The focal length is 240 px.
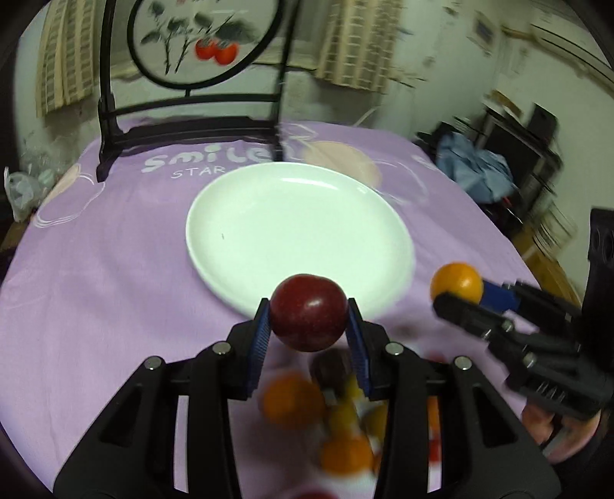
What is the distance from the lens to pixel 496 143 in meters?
1.014

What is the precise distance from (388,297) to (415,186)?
0.312 m

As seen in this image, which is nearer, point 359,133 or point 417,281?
point 417,281

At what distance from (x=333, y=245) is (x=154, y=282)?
202 mm

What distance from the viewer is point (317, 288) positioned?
102 millimetres

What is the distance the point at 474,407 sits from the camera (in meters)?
0.042

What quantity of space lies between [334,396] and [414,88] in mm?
1410

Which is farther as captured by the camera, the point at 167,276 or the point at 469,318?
the point at 167,276

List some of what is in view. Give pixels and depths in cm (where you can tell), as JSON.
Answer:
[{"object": "round painted screen", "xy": [200, 42]}, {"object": "empty white plate", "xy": [269, 215], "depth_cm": 29.0}, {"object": "orange", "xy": [457, 282], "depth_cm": 11.8}, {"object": "purple cloth", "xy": [96, 269]}, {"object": "plastic bag", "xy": [21, 188]}, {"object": "dark red plum", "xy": [309, 312], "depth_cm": 9.3}]

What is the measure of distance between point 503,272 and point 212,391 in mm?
449

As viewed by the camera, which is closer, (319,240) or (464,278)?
(464,278)

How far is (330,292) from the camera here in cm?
10.2

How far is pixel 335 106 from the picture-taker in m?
1.001

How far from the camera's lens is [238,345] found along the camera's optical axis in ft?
0.269

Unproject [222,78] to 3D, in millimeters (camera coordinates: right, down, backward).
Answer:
(-139, -272, -299)

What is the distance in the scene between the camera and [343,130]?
546 millimetres

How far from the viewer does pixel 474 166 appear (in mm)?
899

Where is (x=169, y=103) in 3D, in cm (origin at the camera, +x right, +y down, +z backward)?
(-24.3, -24.8, -31.1)
